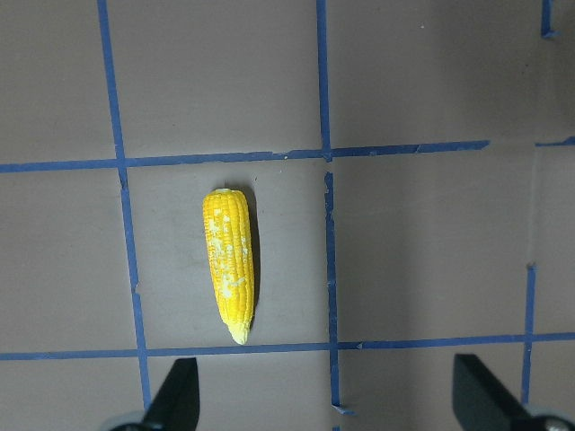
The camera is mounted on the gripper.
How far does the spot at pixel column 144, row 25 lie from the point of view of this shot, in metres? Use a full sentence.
In this image, the depth of the spot at pixel column 144, row 25 is roughly 0.457 m.

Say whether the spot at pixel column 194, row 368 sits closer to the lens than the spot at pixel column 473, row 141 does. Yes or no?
Yes.

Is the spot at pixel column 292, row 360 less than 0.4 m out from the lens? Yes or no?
No.

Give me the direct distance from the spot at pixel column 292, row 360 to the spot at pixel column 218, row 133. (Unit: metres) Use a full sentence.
A straight line from the spot at pixel column 292, row 360 to the spot at pixel column 218, row 133 would be 0.293 m long.

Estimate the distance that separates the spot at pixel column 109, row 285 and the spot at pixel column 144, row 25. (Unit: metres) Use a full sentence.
Going straight from the spot at pixel column 109, row 285 to the spot at pixel column 144, row 25 covers 0.305 m.

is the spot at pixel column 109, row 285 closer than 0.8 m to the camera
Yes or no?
Yes.

